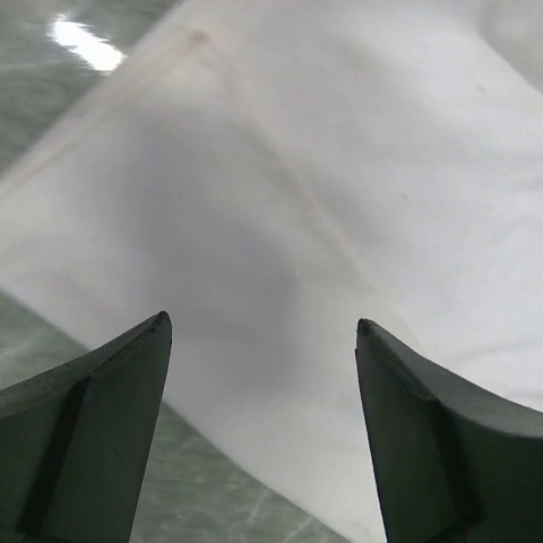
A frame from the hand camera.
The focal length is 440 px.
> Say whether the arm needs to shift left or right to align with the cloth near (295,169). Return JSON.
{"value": "right"}
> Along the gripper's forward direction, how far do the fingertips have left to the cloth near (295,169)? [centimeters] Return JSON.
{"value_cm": 8.6}
